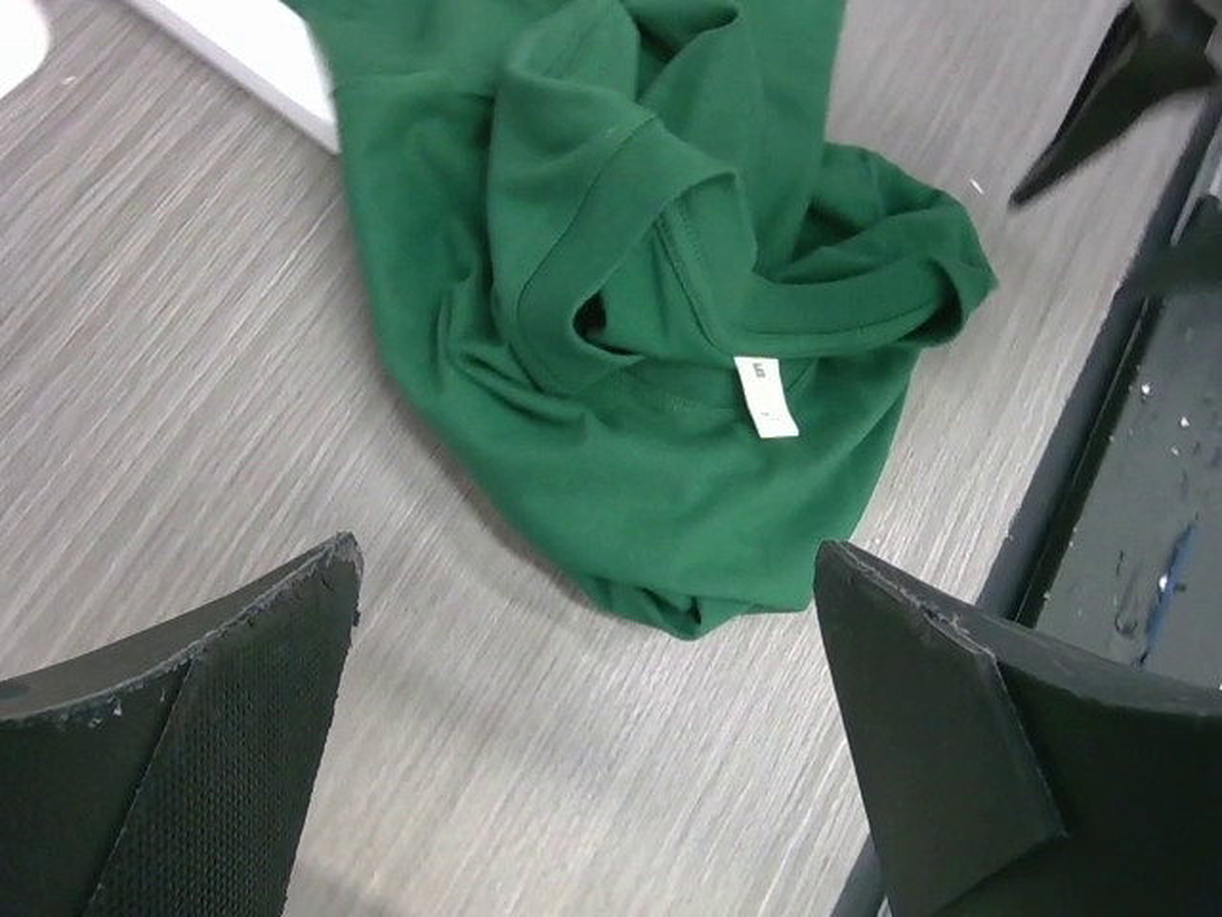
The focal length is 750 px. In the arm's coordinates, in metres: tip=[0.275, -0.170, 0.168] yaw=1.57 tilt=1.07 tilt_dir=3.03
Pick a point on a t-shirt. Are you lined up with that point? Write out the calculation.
T-shirt: at (604, 205)
Going straight down, the gripper lands at: (522, 576)
Offset right in the picture ≈ 0.014 m
Offset up in the picture ≈ 0.112 m
Picture right, in the arm's axes = (cos(yaw), sin(yaw)) = (cos(1.57), sin(1.57)) = (0.001, 1.000)
Picture up, in the arm's axes = (-sin(yaw), cos(yaw)) = (-1.000, 0.001)
Move = offset right · picture right + offset up · picture up = 0.014 · (0.001, 1.000) + 0.112 · (-1.000, 0.001) = (-0.112, 0.014) m
Goal = tip + move = (0.275, -0.170) + (-0.112, 0.014) = (0.163, -0.156) m
Distance to move = √((-0.112)² + 0.014²) = 0.113 m
Lined up (within 0.02 m)? 0.113 ≥ 0.02, so no
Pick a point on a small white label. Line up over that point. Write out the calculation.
Small white label: at (757, 371)
Going straight down, the gripper lands at: (522, 576)
Offset right in the picture ≈ 0.086 m
Offset up in the picture ≈ 0.079 m
Picture right, in the arm's axes = (cos(yaw), sin(yaw)) = (cos(1.57), sin(1.57)) = (0.001, 1.000)
Picture up, in the arm's axes = (-sin(yaw), cos(yaw)) = (-1.000, 0.001)
Move = offset right · picture right + offset up · picture up = 0.086 · (0.001, 1.000) + 0.079 · (-1.000, 0.001) = (-0.079, 0.086) m
Goal = tip + move = (0.275, -0.170) + (-0.079, 0.086) = (0.196, -0.084) m
Distance to move = √((-0.079)² + 0.086²) = 0.117 m
Lined up to begin with (within 0.02 m)? 0.117 ≥ 0.02, so no
